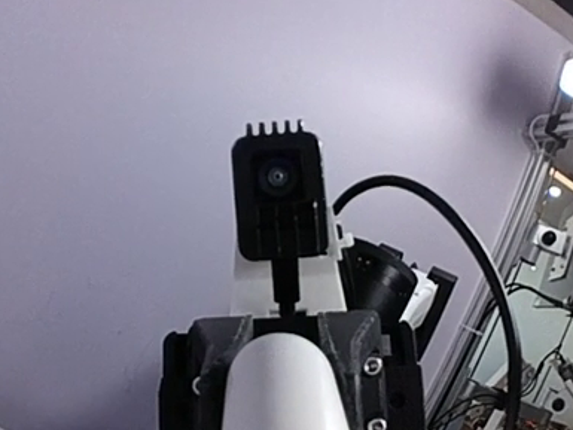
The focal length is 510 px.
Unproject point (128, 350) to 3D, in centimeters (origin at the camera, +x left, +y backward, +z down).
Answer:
(21.8, -66.2, 18.6)

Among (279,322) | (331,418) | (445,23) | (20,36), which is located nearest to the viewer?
(331,418)

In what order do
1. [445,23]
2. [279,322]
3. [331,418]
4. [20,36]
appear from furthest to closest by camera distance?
[445,23] > [20,36] > [279,322] > [331,418]

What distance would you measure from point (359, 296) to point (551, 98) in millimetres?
688

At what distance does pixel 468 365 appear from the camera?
0.748 metres

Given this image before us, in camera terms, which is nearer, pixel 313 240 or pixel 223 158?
pixel 313 240

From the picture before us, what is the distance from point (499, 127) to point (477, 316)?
11.82 inches

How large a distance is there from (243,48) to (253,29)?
32mm

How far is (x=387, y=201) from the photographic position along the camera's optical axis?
0.719m

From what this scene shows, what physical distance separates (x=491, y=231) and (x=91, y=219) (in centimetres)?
59.4

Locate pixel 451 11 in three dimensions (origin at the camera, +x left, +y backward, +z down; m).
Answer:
(-0.257, -0.725, -0.321)

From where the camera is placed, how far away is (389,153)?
2.350ft

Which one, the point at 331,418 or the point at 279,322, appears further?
the point at 279,322

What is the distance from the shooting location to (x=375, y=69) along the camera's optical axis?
0.707m

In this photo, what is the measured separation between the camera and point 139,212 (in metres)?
0.657

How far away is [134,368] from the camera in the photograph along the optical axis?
26.15 inches

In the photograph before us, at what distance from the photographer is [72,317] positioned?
25.41 inches

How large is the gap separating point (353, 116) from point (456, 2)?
26.4 centimetres

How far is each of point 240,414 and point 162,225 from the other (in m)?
0.598

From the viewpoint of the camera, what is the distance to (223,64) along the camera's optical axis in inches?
26.30

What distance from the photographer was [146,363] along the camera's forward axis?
2.188 ft

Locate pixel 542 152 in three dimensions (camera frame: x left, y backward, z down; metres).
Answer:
(-0.416, -0.753, -0.105)

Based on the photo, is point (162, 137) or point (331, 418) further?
point (162, 137)
